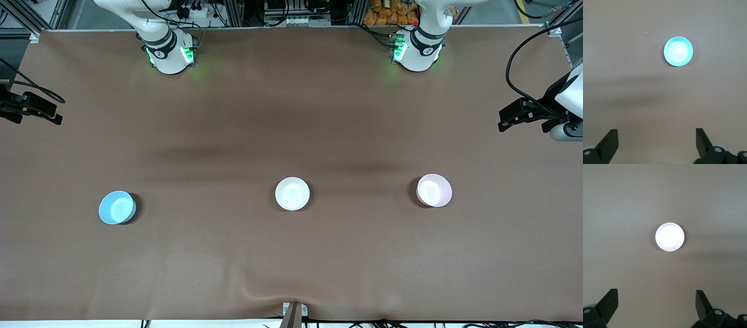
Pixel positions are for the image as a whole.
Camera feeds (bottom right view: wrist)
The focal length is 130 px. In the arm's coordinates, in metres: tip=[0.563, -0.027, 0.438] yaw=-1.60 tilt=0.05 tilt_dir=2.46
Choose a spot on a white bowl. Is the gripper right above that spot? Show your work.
White bowl: pixel (669, 236)
Where the gripper would land: (666, 249)
Offset right in the picture: about 0.017 m
Offset up in the picture: about 0.054 m
Picture right, in the arm's axes = (cos(yaw), sin(yaw)) = (cos(-1.60), sin(-1.60)) = (-0.029, -1.000)
Picture up, in the arm's axes = (-sin(yaw), cos(yaw)) = (1.000, -0.029)
Move = offset right * picture right + offset up * picture up = 0.017 * (-0.029, -1.000) + 0.054 * (1.000, -0.029) = (0.054, -0.019) m
New position = tip + move = (0.563, -0.027) + (0.054, -0.019) = (0.617, -0.046) m
Distance to move = sqrt(0.054^2 + (-0.019)^2) = 0.057 m
Lined up (within 0.02 m)? 0.057 >= 0.02, so no
